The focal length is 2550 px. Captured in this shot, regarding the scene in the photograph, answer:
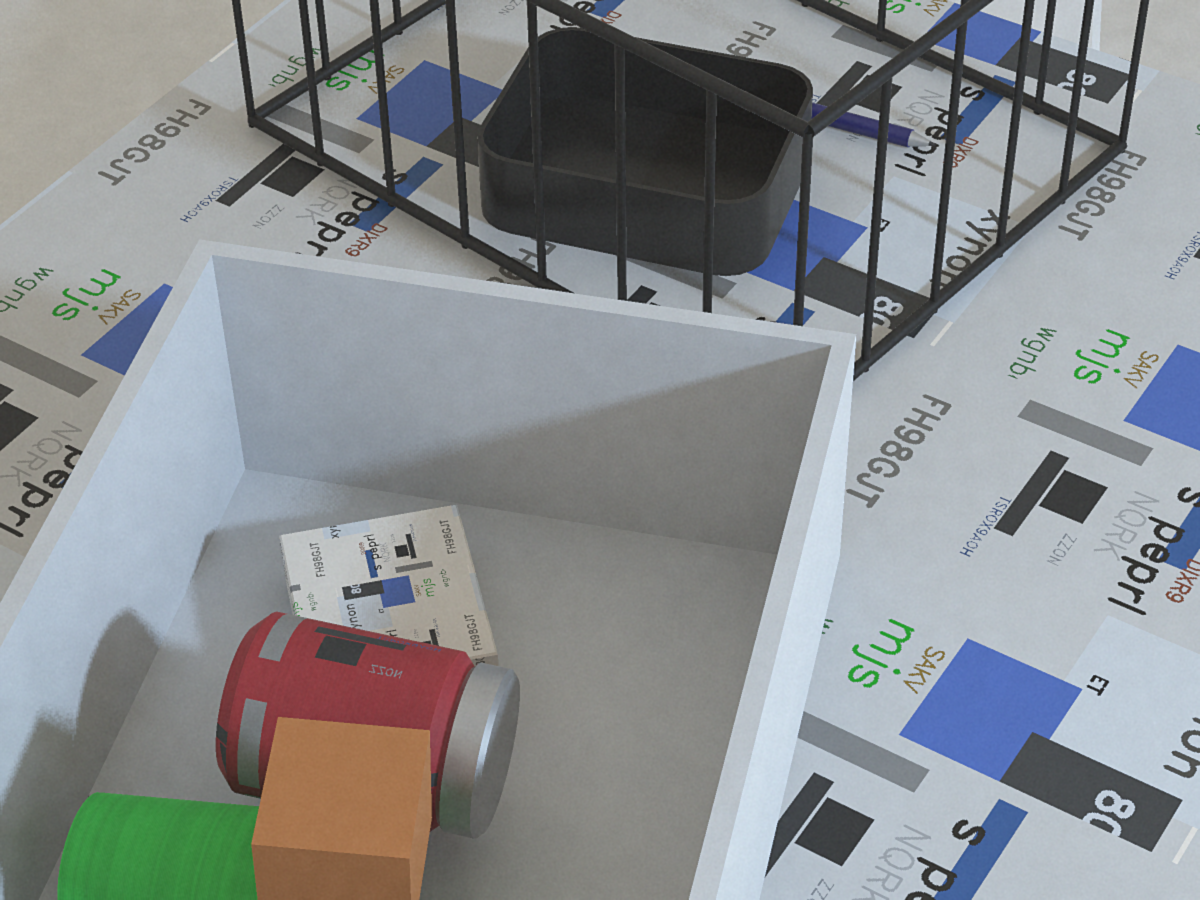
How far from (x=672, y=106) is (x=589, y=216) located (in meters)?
0.109

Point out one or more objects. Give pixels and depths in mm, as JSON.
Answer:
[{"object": "jar", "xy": [377, 694], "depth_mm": 874}, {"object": "block", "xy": [343, 812], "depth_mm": 797}]

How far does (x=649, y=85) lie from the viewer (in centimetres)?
124.2

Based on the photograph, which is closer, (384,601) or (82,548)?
(82,548)

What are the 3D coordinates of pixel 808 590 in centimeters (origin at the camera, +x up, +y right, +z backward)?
(-5.1, 7.5, -92.0)

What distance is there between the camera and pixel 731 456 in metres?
1.002

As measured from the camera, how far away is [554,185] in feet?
3.803

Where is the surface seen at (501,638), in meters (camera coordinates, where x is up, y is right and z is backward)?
(-0.074, -0.039, -1.003)

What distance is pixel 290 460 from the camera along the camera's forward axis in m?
1.063

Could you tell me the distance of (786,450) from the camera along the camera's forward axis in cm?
99.2

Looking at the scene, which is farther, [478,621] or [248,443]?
[248,443]

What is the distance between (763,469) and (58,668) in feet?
0.931

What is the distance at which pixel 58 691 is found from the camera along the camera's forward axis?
2.967 feet

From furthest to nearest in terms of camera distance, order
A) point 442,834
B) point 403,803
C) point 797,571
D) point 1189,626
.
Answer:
1. point 1189,626
2. point 442,834
3. point 797,571
4. point 403,803

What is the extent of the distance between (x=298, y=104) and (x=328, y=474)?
0.272m

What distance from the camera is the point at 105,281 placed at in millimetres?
1168

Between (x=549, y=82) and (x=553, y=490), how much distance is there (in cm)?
28.8

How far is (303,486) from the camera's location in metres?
1.066
